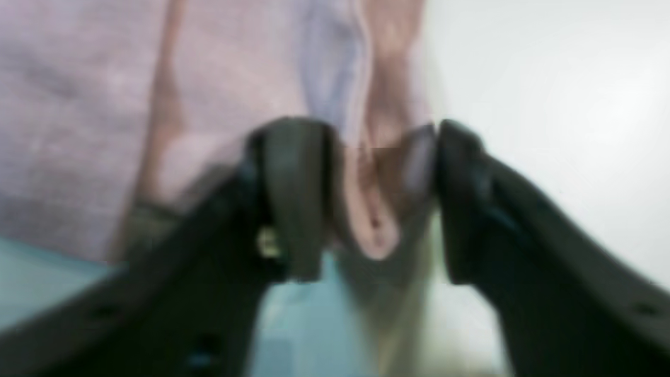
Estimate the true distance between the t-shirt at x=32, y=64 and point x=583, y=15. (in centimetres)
15.5
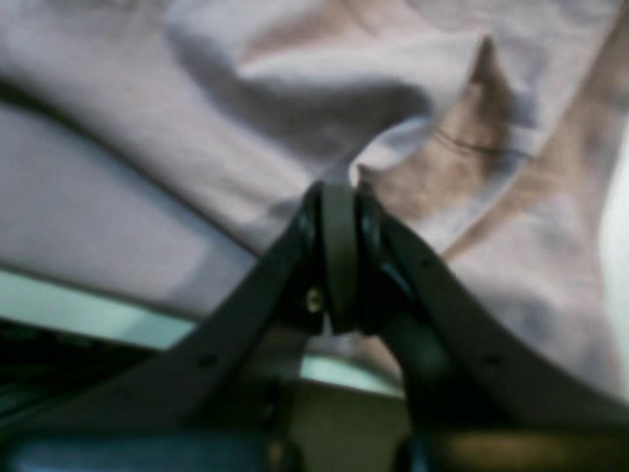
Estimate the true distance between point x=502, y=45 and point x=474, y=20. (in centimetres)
1.4
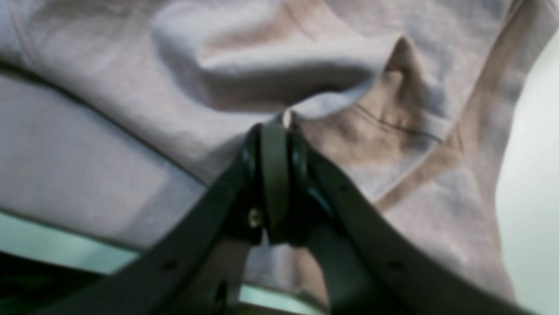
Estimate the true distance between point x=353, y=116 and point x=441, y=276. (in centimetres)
7.6
